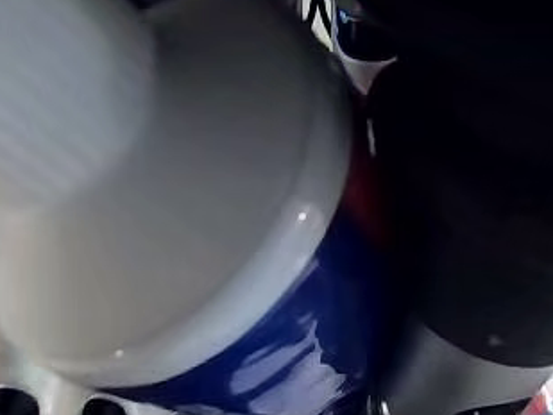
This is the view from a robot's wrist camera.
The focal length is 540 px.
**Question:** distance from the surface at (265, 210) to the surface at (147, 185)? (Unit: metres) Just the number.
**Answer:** 0.014

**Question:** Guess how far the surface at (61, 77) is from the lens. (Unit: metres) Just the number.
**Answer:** 0.063

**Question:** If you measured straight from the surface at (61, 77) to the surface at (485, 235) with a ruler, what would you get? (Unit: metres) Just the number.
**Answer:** 0.051

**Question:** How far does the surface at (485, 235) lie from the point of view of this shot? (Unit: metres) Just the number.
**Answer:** 0.064

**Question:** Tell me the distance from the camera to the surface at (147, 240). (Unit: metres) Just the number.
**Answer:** 0.068

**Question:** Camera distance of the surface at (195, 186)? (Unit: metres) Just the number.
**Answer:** 0.068

